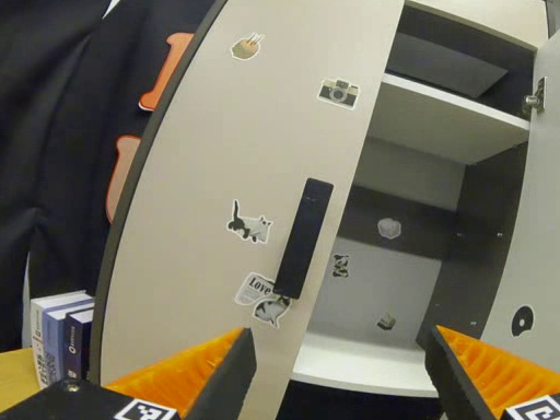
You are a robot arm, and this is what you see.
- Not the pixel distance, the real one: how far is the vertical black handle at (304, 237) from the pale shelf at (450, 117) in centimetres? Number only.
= 30.6
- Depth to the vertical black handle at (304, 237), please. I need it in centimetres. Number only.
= 37.7
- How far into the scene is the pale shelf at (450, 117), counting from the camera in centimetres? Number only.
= 46.0
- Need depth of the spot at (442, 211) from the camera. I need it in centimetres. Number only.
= 70.8
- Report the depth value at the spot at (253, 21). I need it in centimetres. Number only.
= 42.8
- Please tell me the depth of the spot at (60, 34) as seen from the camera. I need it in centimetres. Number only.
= 80.9
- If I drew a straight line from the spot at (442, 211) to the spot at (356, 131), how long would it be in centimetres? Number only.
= 41.5
